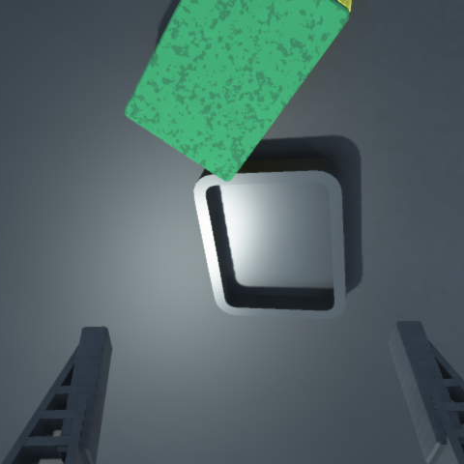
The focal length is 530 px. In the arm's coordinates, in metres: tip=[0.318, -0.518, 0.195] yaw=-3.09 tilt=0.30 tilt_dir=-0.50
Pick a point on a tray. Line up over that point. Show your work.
Tray: pixel (275, 238)
Where the gripper would land: (314, 90)
Gap right in the image ~ -0.015 m
Gap up in the image ~ -0.092 m
Image right, in the arm's axes = (cos(yaw), sin(yaw)) = (cos(-3.09), sin(-3.09)) = (-0.999, -0.052)
Image up, in the arm's axes = (-sin(yaw), cos(yaw)) = (0.052, -0.999)
Move = gap right * image right + gap up * image up = -0.015 * (-0.999, -0.052) + (-0.092) * (0.052, -0.999) = (0.010, 0.093) m
New position = tip + move = (0.318, -0.518) + (0.010, 0.093) = (0.328, -0.425) m
Length of the move = sqrt(0.010**2 + 0.093**2) = 0.094 m
Already lined up (within 0.02 m)? 0.094 >= 0.02, so no
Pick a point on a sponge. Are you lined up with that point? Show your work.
Sponge: pixel (230, 73)
Where the gripper would land: (314, 90)
Gap right in the image ~ -0.036 m
Gap up in the image ~ 0.017 m
Image right, in the arm's axes = (cos(yaw), sin(yaw)) = (cos(-3.09), sin(-3.09)) = (-0.999, -0.052)
Image up, in the arm's axes = (-sin(yaw), cos(yaw)) = (0.052, -0.999)
Move = gap right * image right + gap up * image up = -0.036 * (-0.999, -0.052) + 0.017 * (0.052, -0.999) = (0.037, -0.015) m
New position = tip + move = (0.318, -0.518) + (0.037, -0.015) = (0.355, -0.533) m
Length of the move = sqrt(0.037**2 + (-0.015)**2) = 0.040 m
Lined up (within 0.02 m)? 0.040 >= 0.02, so no
